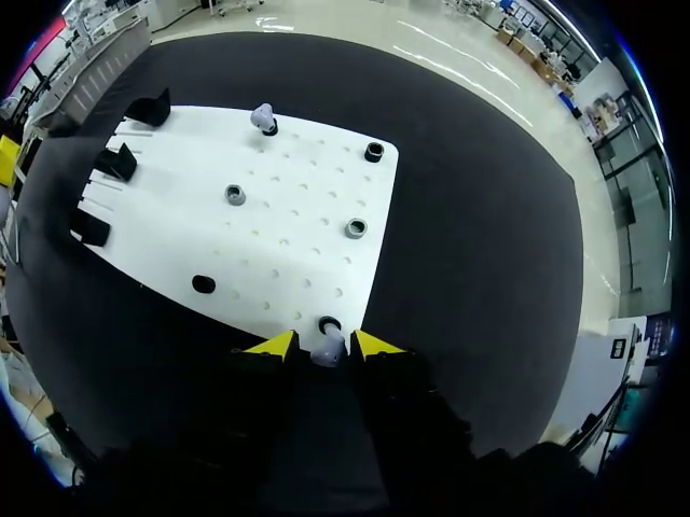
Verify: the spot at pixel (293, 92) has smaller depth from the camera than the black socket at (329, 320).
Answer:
no
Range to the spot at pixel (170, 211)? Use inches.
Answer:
I'd estimate 5.3 in.
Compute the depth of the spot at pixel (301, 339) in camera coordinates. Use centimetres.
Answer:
It's about 13.0 cm away.
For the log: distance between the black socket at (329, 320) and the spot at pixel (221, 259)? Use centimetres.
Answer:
About 7.7 cm, straight-line.
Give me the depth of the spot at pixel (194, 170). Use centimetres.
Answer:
Depth: 14.1 cm.
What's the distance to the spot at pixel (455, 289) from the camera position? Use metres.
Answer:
I'd say 0.152 m.
